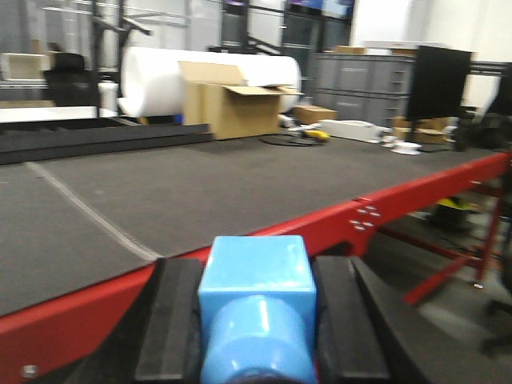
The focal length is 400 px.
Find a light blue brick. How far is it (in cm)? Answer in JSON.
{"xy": [256, 290], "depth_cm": 10.0}
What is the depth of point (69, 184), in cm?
111.9
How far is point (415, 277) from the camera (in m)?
2.167
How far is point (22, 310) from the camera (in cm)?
56.5
